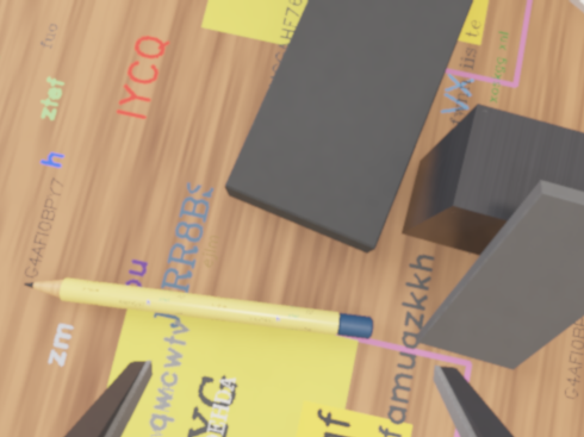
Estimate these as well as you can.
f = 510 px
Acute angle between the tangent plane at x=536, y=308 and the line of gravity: 30°
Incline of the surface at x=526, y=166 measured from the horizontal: 0°
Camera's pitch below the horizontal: 81°
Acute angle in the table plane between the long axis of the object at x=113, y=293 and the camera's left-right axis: 7°
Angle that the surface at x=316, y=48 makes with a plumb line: 90°
